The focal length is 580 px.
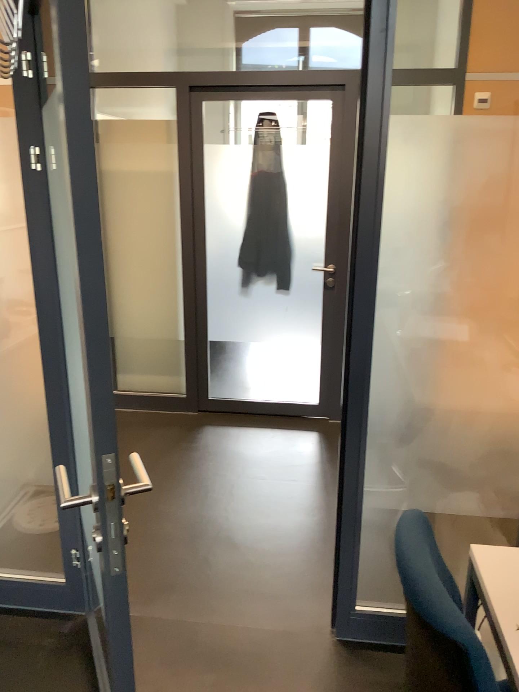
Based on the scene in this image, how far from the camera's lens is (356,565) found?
2277 mm

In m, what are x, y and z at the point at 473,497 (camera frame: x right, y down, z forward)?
(0.70, 0.52, 1.89)

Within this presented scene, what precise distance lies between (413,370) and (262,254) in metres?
2.02

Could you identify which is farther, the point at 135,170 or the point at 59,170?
the point at 135,170

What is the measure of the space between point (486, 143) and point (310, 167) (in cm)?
195

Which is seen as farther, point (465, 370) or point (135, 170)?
point (135, 170)

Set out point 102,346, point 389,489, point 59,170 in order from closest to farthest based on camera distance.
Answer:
point 102,346, point 59,170, point 389,489

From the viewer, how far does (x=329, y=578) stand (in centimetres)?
229

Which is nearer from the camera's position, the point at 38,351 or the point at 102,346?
the point at 102,346

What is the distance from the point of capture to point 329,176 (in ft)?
11.2

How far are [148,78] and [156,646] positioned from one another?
2.90 m

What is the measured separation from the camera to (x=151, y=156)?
3.58 m

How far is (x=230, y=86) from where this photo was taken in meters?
3.32

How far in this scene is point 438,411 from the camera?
1823mm

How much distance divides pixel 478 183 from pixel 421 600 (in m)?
1.15

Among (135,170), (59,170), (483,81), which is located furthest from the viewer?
(135,170)

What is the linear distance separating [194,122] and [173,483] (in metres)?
2.10

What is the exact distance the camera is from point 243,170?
3533 mm

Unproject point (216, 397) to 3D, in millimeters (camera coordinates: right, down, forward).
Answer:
(-285, 399, 3889)

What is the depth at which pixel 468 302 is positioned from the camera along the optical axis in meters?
1.71

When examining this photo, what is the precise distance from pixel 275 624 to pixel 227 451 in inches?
54.7

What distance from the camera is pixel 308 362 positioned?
3.79m

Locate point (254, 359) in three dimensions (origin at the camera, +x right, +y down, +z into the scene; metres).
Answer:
(-0.03, 0.14, 3.82)
